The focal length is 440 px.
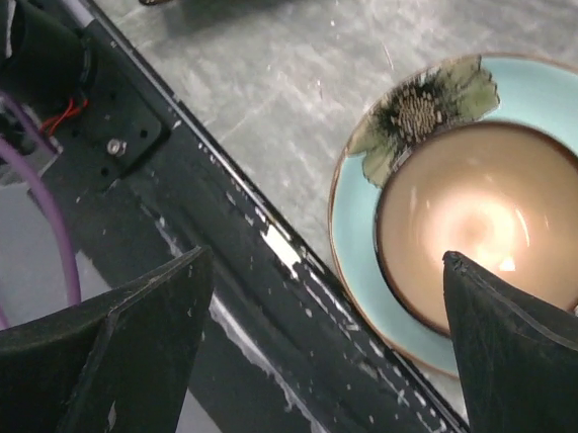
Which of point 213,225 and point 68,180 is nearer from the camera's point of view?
point 213,225

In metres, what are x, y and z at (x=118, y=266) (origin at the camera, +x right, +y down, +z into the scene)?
(-0.121, 0.036, 0.332)

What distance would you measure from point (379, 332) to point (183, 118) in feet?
0.671

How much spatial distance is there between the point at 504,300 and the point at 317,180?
0.215 m

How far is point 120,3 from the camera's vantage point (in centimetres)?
35.6

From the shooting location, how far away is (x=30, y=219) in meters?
0.357

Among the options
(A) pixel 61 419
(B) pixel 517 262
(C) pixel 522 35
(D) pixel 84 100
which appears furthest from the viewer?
(D) pixel 84 100

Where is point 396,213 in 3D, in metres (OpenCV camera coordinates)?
(0.058, -0.001, 0.231)

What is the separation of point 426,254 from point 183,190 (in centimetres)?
17.6

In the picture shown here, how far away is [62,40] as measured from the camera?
0.317 metres

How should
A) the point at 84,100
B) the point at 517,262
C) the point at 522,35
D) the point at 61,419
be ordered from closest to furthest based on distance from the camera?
the point at 61,419
the point at 517,262
the point at 522,35
the point at 84,100

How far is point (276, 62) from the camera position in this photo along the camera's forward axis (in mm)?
316

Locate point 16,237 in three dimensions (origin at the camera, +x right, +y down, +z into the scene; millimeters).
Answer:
(-205, 15, 359)

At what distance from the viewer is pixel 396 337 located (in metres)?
0.259

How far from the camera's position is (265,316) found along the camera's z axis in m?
0.302

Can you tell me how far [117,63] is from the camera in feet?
1.138

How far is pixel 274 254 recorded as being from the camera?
305 mm

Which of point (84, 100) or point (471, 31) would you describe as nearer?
point (471, 31)

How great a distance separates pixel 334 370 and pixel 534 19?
26.7cm

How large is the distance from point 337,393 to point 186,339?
0.603 feet

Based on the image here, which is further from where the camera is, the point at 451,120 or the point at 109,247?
the point at 109,247

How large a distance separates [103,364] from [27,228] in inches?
12.36

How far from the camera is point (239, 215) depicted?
314 millimetres
